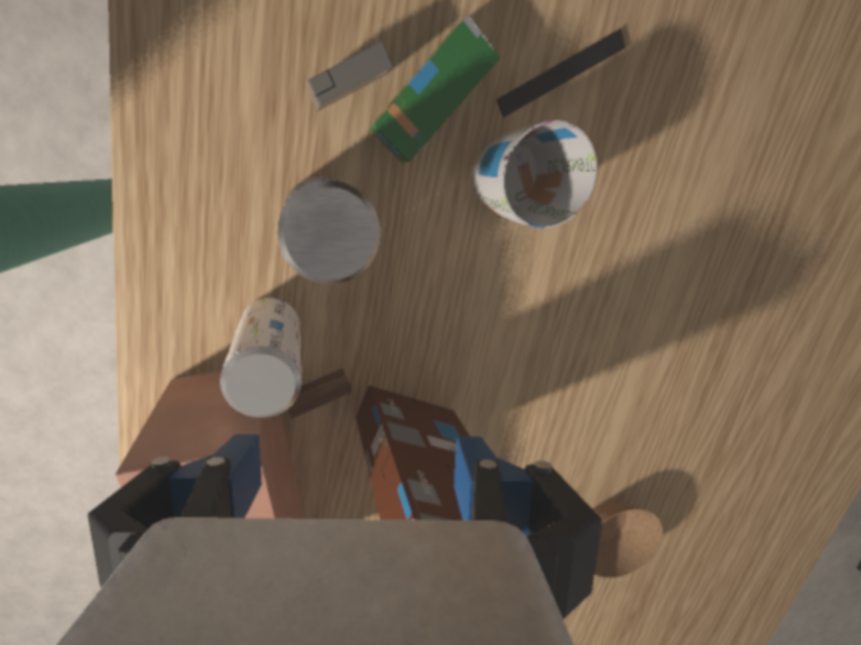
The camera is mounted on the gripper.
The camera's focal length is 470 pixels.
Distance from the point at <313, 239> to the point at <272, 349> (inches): 3.0 inches
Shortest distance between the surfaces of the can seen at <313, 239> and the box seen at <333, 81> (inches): 1.9 inches
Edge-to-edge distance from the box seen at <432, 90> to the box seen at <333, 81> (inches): 0.7 inches
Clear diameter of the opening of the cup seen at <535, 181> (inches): 2.9 inches
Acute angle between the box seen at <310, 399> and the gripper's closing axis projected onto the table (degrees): 22°
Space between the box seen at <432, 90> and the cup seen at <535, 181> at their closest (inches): 1.6 inches
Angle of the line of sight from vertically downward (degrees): 23°
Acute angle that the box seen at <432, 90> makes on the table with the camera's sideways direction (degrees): 45°
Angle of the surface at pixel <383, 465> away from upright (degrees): 0°
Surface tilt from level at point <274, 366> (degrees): 1°
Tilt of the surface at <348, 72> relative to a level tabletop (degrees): 0°
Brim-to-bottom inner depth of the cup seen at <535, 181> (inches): 3.2 inches
